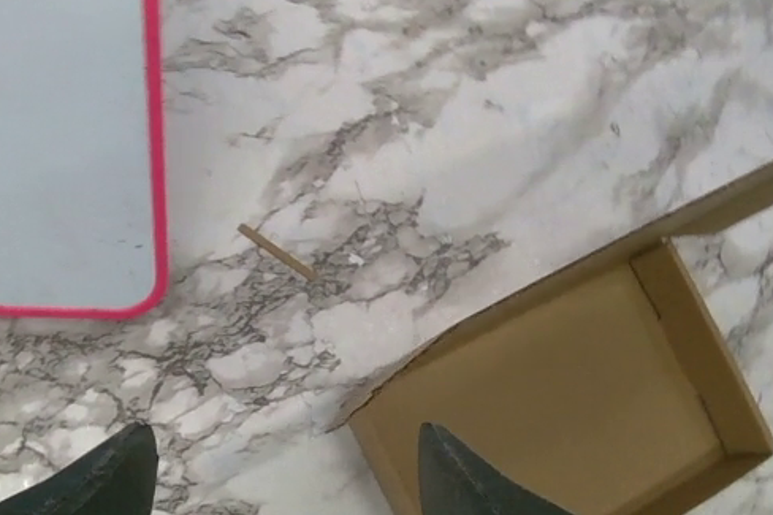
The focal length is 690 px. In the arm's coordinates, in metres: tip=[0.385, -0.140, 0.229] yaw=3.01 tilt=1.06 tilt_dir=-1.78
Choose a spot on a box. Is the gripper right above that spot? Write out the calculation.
Box: pixel (577, 384)
Where the gripper would land: (239, 461)
Error right in the picture: about 0.189 m
Error up in the picture: about 0.043 m
Picture right, in the arm's axes = (cos(yaw), sin(yaw)) = (cos(3.01), sin(3.01)) = (-0.991, 0.131)
Picture up, in the arm's axes = (-sin(yaw), cos(yaw)) = (-0.131, -0.991)
Move = error right * picture right + error up * picture up = 0.189 * (-0.991, 0.131) + 0.043 * (-0.131, -0.991) = (-0.193, -0.018) m
New position = tip + move = (0.385, -0.140) + (-0.193, -0.018) = (0.192, -0.158) m
Length of the move = sqrt((-0.193)^2 + (-0.018)^2) = 0.194 m
Lined up (within 0.02 m)? 0.194 >= 0.02, so no
